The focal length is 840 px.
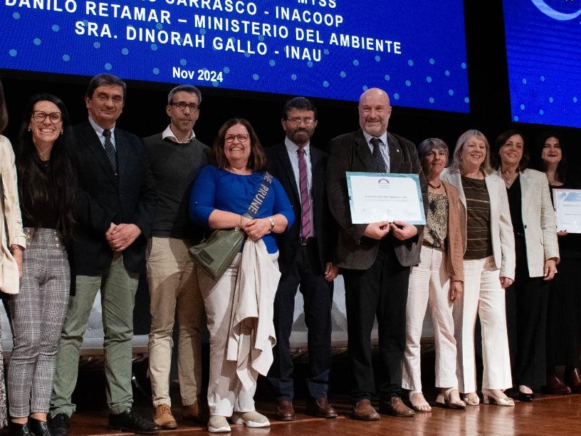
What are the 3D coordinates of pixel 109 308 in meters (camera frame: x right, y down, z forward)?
(-0.72, 0.36, 3.35)

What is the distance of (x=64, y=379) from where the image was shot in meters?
3.16

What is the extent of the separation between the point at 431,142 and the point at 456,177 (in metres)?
0.25

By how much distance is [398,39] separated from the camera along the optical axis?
16.1 ft

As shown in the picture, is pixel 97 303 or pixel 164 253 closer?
pixel 164 253

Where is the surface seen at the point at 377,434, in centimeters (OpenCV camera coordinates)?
(31, 79, 307)

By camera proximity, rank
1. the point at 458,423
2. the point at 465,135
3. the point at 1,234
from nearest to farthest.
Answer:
the point at 1,234 → the point at 458,423 → the point at 465,135

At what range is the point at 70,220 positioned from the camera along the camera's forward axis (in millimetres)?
3075

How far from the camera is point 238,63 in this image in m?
4.47

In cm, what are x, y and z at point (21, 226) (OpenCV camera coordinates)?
(-93, 3, 289)

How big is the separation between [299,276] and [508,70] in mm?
2562

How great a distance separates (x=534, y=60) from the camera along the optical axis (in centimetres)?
557

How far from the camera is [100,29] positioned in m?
4.23

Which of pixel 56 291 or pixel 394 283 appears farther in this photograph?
pixel 394 283

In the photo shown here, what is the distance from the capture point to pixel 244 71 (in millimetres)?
4477

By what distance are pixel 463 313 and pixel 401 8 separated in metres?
1.94

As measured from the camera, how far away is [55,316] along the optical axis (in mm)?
3007

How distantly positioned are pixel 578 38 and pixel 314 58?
86.2 inches

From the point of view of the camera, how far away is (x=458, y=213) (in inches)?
160

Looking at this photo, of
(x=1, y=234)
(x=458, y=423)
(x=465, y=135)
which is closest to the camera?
(x=1, y=234)

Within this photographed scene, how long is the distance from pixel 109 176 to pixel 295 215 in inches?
34.5

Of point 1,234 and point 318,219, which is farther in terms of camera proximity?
point 318,219

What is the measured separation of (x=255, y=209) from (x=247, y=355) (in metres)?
0.60
